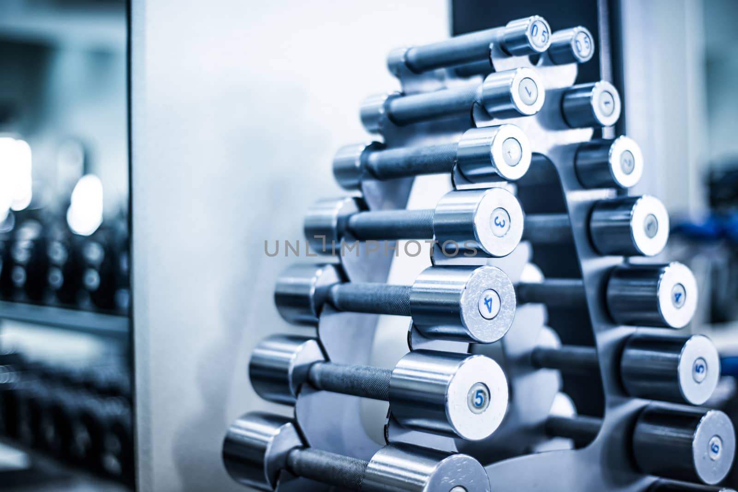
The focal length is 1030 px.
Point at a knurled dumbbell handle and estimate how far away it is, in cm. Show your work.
Position in the image: (452, 51)
Edge pixels: (407, 63), (503, 31)
Apparent size = sqrt((503 - 407)^2 + (63 - 31)^2) = 101 px
Physical size: about 10.5 cm
Depth = focal length * physical size / apparent size = 1030 * 10.5 / 101 = 107.1 cm
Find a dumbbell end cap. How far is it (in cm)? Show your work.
Position in the image: (477, 398)
Edge pixels: (471, 440), (483, 356)
Apparent size = sqrt((483 - 471)^2 + (440 - 356)^2) = 85 px
Physical size: about 7.4 cm
Depth = focal length * physical size / apparent size = 1030 * 7.4 / 85 = 89.7 cm
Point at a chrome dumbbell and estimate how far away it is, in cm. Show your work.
Position in the image: (401, 386)
Edge pixels: (249, 364), (505, 403)
Apparent size = sqrt((505 - 249)^2 + (403 - 364)^2) = 259 px
Physical size: about 23.0 cm
Depth = focal length * physical size / apparent size = 1030 * 23.0 / 259 = 91.5 cm
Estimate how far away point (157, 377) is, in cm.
112.4
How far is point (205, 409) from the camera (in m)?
1.16
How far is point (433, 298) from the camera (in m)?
0.92
